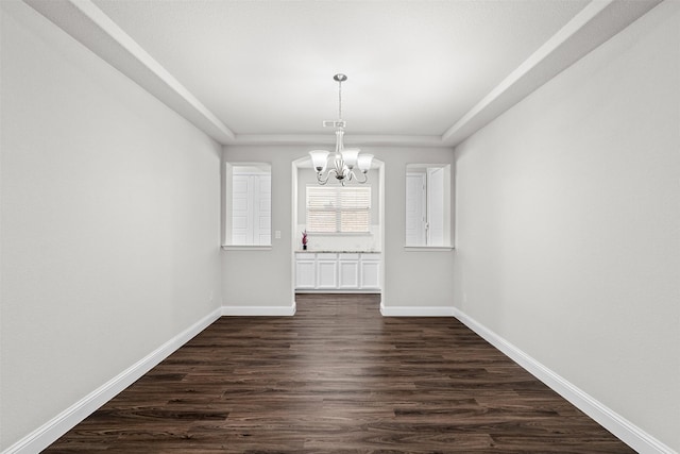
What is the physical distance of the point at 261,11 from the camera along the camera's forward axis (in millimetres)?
2176

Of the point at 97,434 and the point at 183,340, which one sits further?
the point at 183,340

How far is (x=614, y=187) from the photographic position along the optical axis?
226 centimetres

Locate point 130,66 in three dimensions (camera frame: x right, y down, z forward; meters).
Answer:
(-1.54, -1.18, 2.69)

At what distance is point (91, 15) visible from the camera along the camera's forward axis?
6.87ft

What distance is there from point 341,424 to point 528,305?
197cm

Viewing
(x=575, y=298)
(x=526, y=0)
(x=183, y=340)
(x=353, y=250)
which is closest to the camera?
(x=526, y=0)

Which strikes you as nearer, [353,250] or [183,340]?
[183,340]

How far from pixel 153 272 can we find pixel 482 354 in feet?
10.6

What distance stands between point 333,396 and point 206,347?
178 cm

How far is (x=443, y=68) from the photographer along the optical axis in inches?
116

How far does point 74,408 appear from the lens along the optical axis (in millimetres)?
2311

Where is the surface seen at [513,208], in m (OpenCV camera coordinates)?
(1.67, -0.17, 3.51)

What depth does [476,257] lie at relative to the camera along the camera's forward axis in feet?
14.5

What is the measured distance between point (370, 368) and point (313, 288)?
12.5 feet

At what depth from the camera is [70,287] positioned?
2.29 meters

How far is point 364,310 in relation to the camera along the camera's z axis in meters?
5.64

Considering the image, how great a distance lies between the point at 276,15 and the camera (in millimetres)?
2221

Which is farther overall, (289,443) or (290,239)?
(290,239)

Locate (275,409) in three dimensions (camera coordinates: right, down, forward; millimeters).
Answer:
(-445, 1265, 2533)

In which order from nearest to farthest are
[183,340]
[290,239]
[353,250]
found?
[183,340] < [290,239] < [353,250]

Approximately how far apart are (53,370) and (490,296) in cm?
384

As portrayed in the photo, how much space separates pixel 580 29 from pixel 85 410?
3.93 metres
